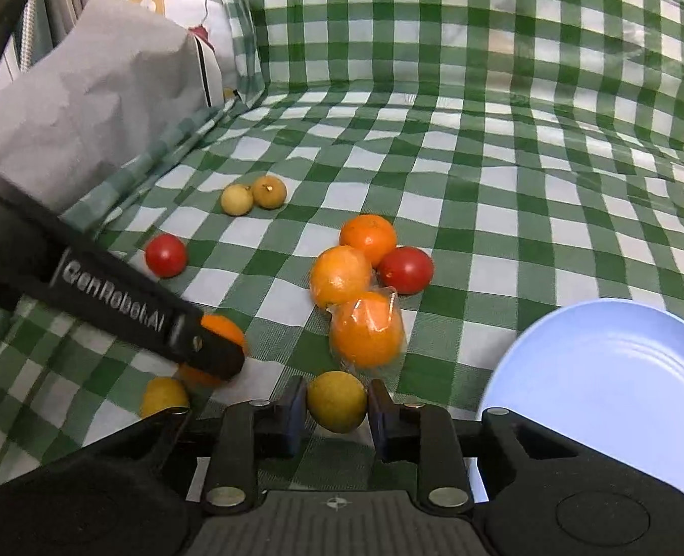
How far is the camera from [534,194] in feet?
0.939

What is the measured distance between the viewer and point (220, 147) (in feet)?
1.197

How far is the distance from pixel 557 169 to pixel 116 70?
451mm

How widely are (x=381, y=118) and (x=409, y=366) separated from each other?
31.4 cm

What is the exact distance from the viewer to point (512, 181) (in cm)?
30.0

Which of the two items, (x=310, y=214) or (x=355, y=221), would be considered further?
(x=310, y=214)

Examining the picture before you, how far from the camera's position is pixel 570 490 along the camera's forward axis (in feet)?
0.167

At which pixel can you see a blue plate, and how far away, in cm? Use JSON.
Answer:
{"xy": [644, 374], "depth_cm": 16.2}

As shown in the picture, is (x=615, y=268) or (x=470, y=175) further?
(x=470, y=175)

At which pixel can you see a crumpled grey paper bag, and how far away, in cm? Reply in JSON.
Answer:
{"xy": [89, 101], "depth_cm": 27.5}

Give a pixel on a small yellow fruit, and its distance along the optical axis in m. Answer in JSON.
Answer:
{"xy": [337, 401], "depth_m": 0.124}

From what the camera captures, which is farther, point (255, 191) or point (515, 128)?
point (515, 128)

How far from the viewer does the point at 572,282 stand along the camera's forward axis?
0.726 ft

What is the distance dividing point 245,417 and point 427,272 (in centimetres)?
16.0

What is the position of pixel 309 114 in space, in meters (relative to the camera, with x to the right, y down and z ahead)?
(-0.038, -0.198, 0.429)

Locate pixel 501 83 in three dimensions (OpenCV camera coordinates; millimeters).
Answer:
(204, -252, 409)

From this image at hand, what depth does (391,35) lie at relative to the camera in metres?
0.417

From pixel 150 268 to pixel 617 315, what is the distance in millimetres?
305

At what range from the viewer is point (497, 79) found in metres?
0.408

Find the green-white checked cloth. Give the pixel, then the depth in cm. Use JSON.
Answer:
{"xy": [518, 187], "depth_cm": 29.4}

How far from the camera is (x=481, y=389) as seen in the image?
0.178 meters
